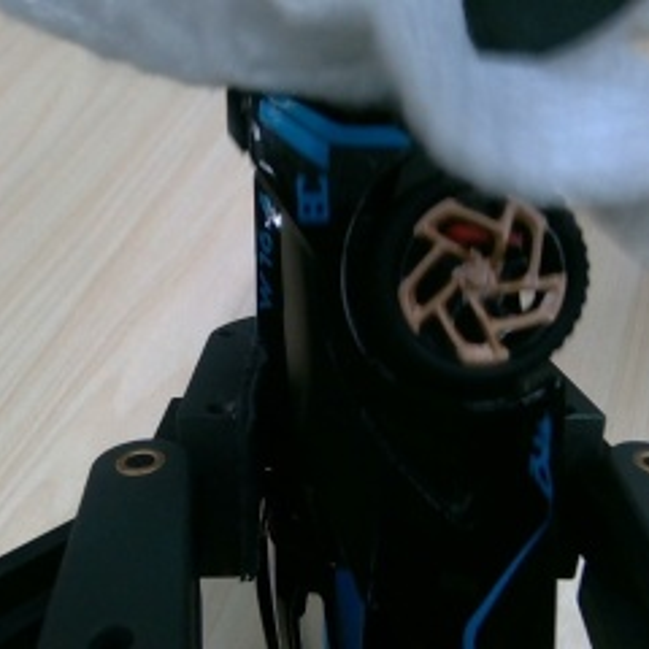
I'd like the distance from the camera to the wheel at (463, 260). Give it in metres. Approximately 0.068m
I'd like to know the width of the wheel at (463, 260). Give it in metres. Approximately 0.028m
